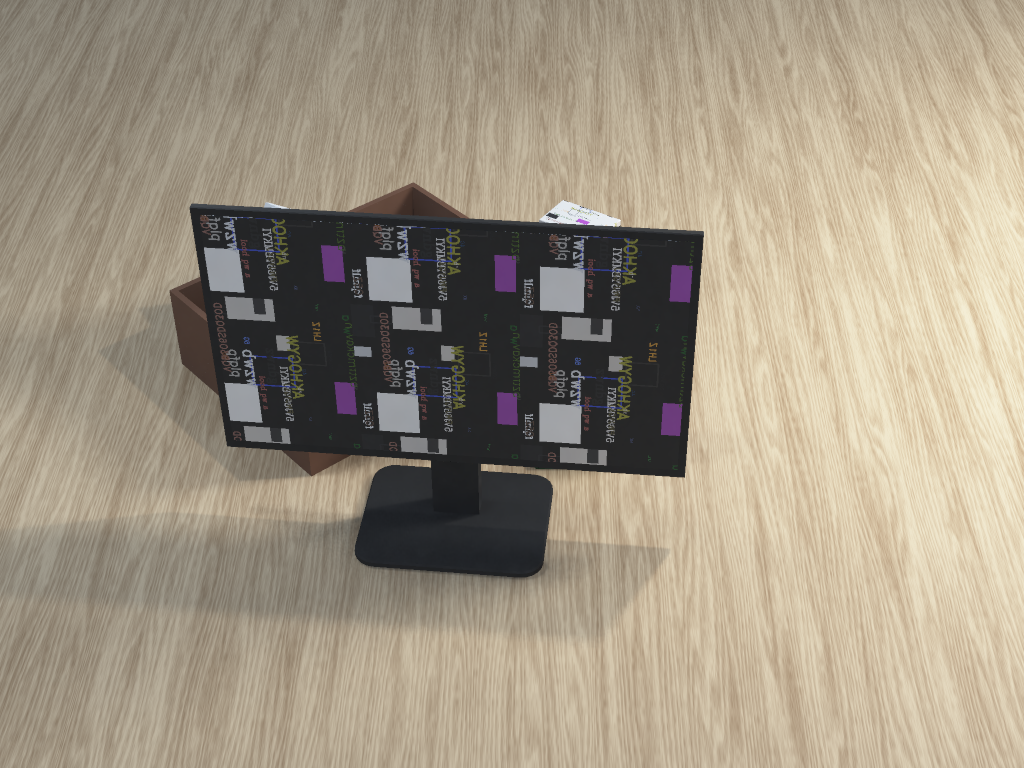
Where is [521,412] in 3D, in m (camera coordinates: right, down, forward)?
(0.011, 0.032, 1.792)

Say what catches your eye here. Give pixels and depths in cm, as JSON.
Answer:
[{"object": "monitor", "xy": [452, 362], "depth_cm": 175.9}]

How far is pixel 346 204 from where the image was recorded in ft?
8.09

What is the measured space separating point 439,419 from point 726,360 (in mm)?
508

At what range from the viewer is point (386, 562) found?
6.074 ft

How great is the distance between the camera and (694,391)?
2.10 meters

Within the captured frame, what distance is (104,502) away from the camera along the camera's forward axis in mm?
1948

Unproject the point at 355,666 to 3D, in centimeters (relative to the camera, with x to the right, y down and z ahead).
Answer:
(-16.9, 30.5, 174.1)

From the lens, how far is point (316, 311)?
1.74 meters

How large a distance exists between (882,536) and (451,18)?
1468 millimetres

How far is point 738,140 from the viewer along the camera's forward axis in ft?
8.55

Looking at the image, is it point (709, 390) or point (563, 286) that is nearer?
point (563, 286)

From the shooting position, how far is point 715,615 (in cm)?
179.5

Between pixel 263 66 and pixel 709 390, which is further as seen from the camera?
pixel 263 66

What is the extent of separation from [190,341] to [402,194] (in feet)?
1.24

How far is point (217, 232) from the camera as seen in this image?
168.6 centimetres

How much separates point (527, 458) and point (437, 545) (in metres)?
0.15

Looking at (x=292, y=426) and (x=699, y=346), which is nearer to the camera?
(x=292, y=426)
